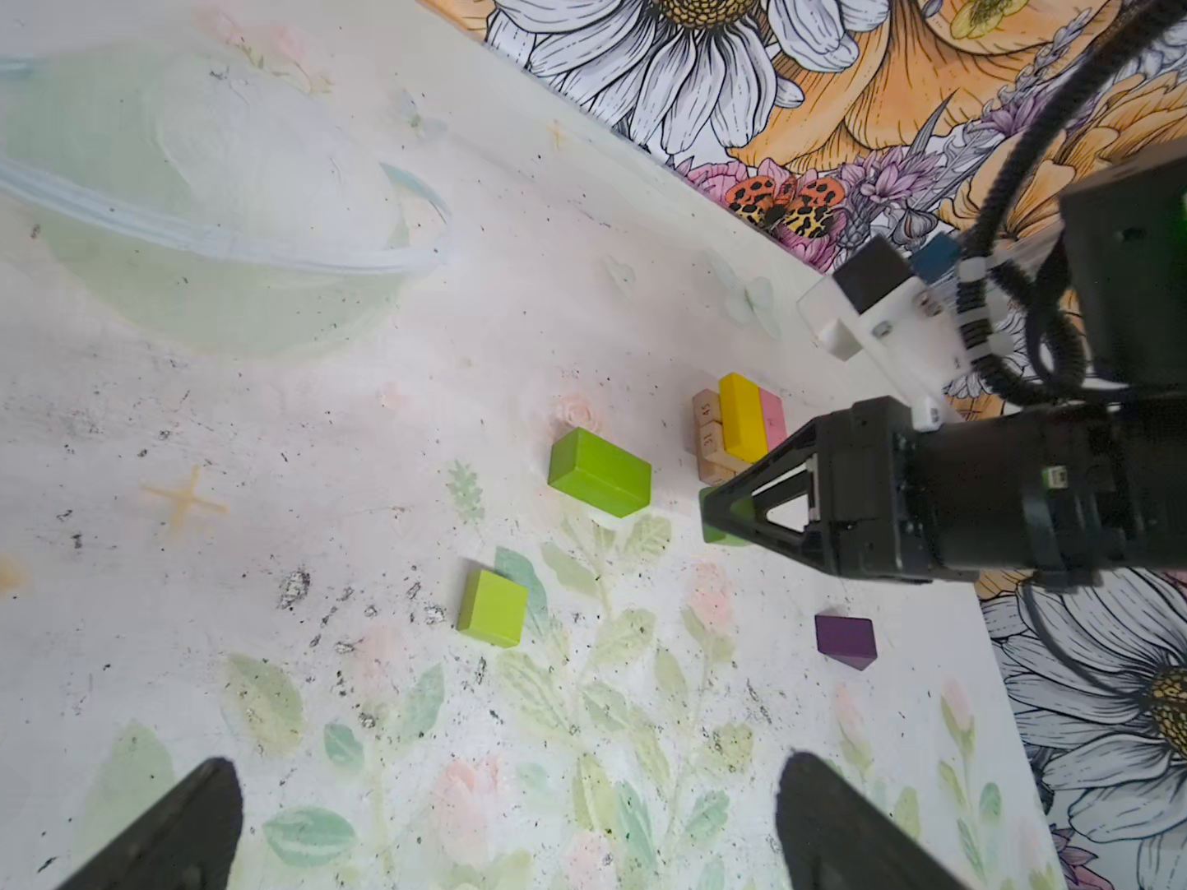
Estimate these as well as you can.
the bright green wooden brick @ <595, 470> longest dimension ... 7 centimeters
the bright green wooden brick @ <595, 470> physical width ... 4 centimeters
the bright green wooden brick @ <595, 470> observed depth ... 34 centimeters
